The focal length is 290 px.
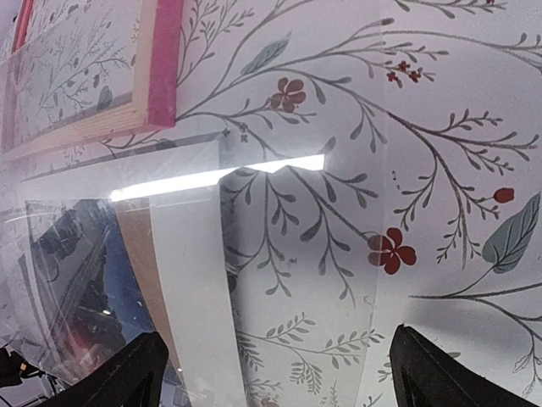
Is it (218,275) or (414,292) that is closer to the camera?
(414,292)

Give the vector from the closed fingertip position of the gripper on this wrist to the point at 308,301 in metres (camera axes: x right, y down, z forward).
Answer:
(0.015, -0.009, 0.029)

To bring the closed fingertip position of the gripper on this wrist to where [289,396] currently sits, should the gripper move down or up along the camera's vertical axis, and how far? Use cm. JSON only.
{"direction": "down", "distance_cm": 5.4}

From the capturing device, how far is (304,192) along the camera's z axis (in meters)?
0.117

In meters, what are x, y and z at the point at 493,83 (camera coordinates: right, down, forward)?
(0.080, -0.043, 0.078)

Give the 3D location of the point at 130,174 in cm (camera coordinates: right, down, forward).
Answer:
(-8.9, -1.8, 16.7)

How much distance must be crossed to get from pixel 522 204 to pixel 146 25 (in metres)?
0.192

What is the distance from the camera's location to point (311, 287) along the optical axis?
0.396 feet

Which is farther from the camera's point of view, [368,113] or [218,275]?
[218,275]

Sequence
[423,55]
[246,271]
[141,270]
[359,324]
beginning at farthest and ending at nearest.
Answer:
[141,270]
[246,271]
[359,324]
[423,55]

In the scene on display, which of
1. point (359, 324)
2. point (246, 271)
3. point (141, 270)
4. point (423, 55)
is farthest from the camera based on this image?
point (141, 270)

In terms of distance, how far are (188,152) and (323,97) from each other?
7.4cm

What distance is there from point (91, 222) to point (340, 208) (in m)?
0.190

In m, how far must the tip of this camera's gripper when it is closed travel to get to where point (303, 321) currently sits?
0.034

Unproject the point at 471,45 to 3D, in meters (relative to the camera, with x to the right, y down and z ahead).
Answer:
(0.074, -0.058, 0.079)

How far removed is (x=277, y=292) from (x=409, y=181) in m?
0.076

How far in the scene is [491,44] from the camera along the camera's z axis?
0.245ft

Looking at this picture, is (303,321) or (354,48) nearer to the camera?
(354,48)

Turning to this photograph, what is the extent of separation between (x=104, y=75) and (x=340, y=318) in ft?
0.726

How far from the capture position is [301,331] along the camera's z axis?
0.126 m

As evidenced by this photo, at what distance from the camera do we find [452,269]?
0.304ft

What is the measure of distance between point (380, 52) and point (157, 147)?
0.125 meters

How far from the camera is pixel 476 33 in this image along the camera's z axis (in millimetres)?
77

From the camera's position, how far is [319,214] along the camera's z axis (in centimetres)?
11.5

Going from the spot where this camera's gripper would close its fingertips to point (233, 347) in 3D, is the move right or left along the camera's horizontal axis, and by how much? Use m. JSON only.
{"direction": "left", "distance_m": 0.022}

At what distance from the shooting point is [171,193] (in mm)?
151

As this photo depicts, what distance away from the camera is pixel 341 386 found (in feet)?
0.390
